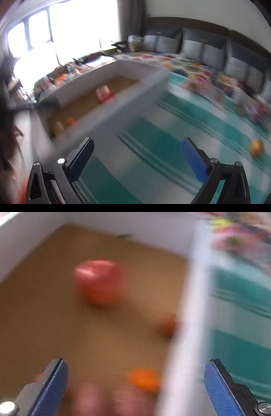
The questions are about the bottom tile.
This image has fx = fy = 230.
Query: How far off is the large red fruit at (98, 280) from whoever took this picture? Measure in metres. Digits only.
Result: 0.295
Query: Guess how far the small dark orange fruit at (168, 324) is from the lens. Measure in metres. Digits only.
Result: 0.306
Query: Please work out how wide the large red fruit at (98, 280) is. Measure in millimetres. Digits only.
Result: 69
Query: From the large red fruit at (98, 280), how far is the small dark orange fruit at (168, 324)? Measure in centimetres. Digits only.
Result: 11.1
